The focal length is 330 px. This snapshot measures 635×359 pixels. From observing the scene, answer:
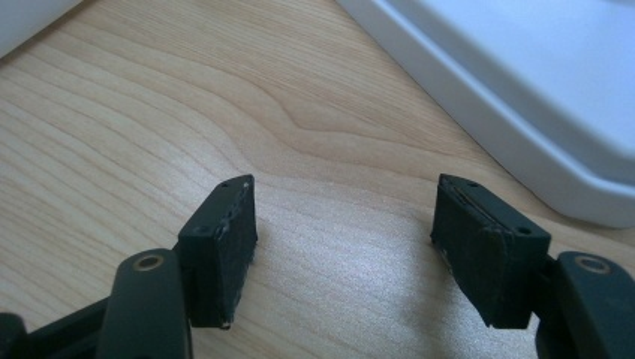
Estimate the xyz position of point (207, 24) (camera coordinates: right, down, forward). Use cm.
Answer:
(-5.7, -8.1, 16.9)

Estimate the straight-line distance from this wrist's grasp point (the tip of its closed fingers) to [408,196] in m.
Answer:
0.025

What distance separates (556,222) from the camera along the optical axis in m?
0.112

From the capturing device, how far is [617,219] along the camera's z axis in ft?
0.347

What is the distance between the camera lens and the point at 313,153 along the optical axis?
0.128 m

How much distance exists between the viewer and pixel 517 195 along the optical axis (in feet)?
0.386

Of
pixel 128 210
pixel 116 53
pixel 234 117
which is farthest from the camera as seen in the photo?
pixel 116 53

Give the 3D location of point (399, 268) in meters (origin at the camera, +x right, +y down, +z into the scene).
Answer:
(0.027, 0.029, 0.105)

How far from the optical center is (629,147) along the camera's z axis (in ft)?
0.306

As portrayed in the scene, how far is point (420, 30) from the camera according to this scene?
13.6 centimetres

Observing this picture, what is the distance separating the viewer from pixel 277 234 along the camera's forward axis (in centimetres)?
11.1

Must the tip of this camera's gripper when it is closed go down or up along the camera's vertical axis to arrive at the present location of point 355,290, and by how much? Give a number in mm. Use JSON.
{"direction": "down", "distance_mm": 29}

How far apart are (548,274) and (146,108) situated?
15.1 centimetres

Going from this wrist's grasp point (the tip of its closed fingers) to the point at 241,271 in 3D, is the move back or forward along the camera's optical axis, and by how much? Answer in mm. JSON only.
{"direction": "back", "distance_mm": 31}

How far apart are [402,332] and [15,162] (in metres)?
0.156

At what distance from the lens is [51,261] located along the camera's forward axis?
108mm

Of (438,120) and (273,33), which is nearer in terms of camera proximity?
(438,120)

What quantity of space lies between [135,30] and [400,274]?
17.4 centimetres

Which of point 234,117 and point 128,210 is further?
point 234,117

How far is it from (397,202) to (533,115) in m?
0.053

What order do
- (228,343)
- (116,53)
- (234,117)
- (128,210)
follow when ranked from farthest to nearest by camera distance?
(116,53), (234,117), (128,210), (228,343)

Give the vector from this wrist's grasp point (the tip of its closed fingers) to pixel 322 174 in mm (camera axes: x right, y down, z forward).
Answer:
(-7, -8, 11)

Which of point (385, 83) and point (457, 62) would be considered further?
point (385, 83)

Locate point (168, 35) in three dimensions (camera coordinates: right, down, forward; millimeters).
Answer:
(-76, -74, 165)

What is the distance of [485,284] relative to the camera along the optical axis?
2.70 inches

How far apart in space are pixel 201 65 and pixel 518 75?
0.433ft

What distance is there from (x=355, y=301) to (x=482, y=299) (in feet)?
0.133
